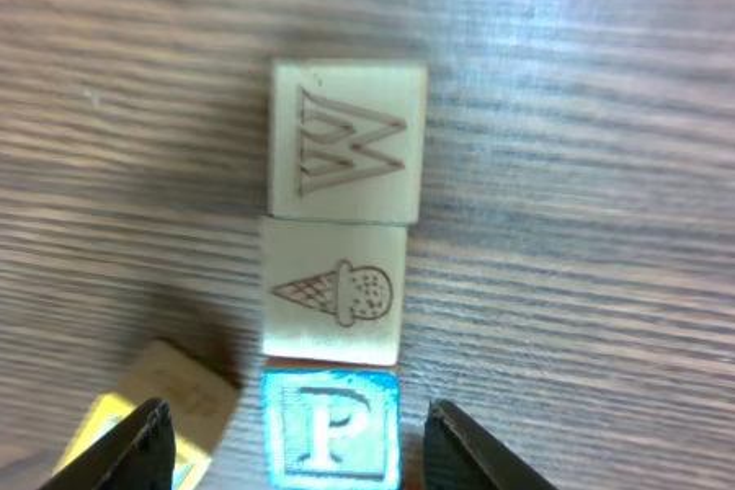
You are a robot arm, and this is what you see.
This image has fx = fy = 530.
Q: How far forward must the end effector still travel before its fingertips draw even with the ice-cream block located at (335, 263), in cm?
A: 2.4cm.
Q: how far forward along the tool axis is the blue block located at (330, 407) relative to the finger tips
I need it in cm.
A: 1.7cm.
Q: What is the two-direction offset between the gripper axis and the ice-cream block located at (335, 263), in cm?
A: Right 0.8cm, then up 2.1cm.
